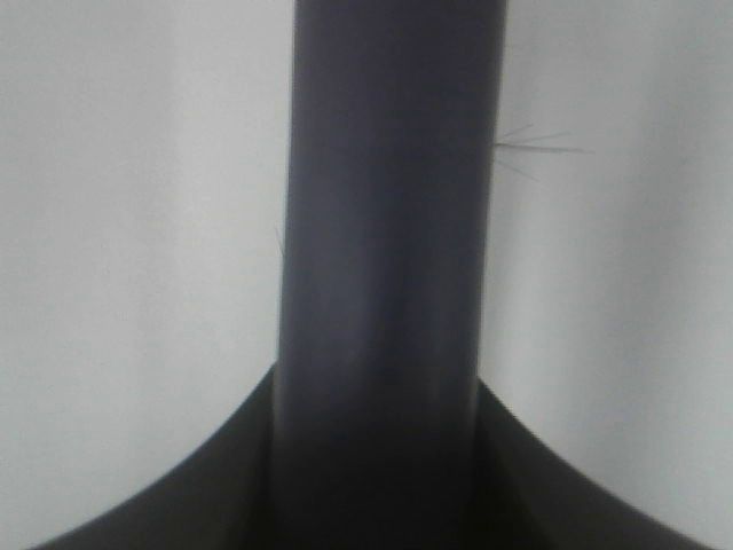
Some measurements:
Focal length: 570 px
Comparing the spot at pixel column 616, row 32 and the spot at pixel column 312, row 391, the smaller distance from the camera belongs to the spot at pixel column 312, row 391.
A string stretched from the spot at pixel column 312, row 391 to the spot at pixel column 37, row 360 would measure 22.8 cm.
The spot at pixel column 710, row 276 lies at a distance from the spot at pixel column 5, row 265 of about 32.1 cm.
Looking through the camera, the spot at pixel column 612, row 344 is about 27.9 cm away.
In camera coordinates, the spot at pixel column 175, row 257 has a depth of 25.6 cm.
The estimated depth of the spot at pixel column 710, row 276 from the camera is 27.6 cm.
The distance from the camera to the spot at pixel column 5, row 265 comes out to 25.1 cm.
